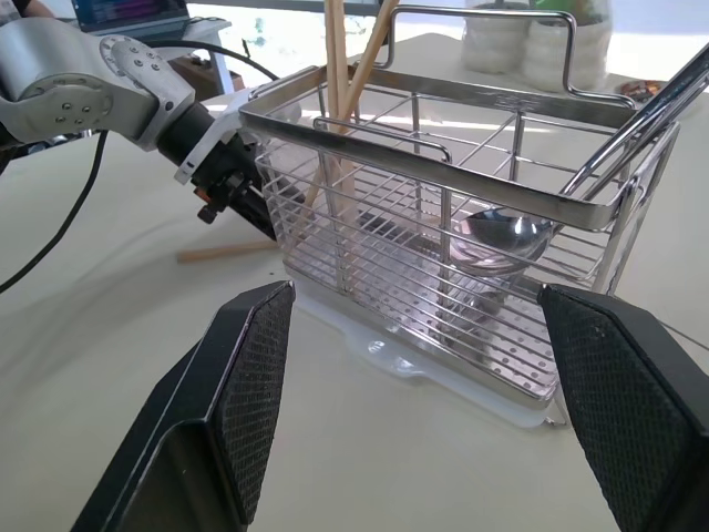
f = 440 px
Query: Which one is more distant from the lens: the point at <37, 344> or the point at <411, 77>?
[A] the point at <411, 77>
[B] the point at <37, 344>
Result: B
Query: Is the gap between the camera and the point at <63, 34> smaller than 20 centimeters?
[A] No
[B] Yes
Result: A
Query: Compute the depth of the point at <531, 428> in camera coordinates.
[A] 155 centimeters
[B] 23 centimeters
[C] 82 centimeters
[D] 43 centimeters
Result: B
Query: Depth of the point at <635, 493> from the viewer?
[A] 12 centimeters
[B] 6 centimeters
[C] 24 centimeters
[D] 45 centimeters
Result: B
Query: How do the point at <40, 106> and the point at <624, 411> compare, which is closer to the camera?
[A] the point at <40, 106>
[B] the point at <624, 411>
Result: B
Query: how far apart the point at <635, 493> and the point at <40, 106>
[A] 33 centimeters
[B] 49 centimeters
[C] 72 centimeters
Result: A
